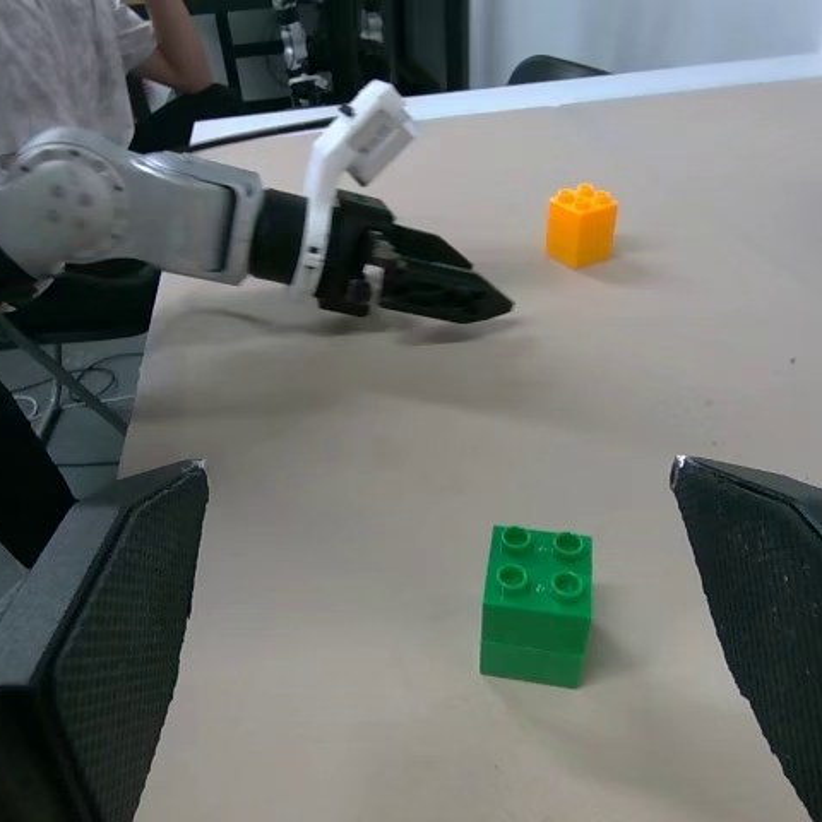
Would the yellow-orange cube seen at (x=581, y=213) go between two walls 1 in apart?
No.
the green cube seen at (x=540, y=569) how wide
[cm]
Somewhere near 3.0 cm.
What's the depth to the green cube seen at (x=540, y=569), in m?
Roughly 0.203 m.
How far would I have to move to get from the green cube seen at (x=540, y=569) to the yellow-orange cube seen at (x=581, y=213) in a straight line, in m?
I'd say 0.275 m.
